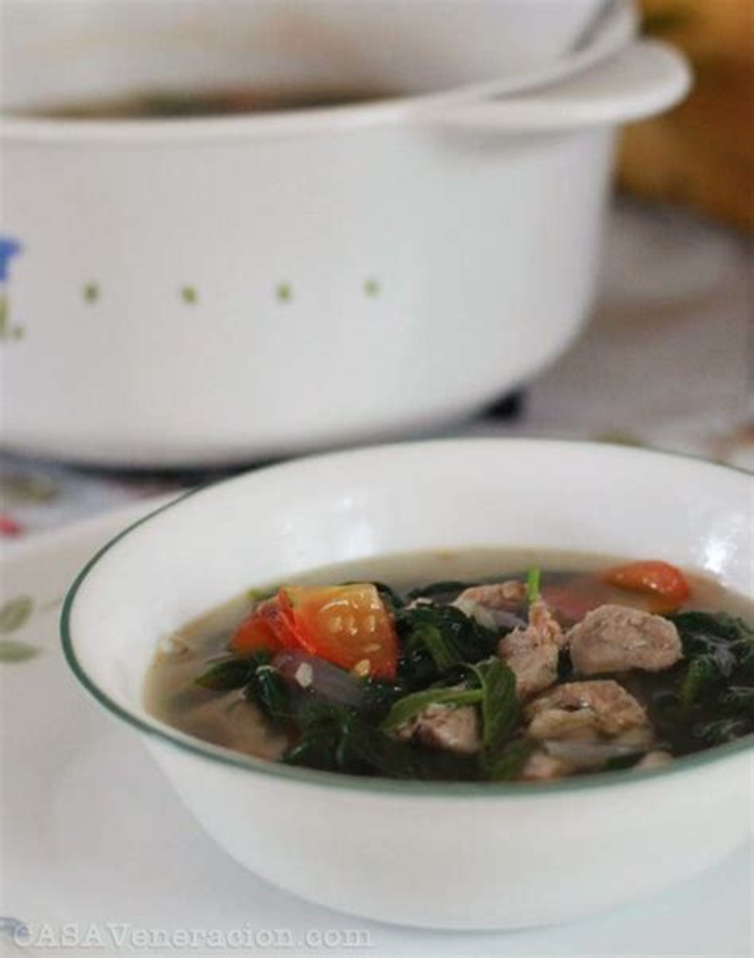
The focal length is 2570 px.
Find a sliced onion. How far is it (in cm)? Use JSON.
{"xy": [320, 677], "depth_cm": 55.5}
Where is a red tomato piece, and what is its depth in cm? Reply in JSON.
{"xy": [342, 626], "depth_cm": 56.5}
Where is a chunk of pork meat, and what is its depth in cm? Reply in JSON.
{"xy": [587, 713], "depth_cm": 53.2}
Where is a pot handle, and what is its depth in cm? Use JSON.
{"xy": [584, 94], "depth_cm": 72.5}
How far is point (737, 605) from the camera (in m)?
0.602
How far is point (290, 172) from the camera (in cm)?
71.2
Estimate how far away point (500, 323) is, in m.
0.780
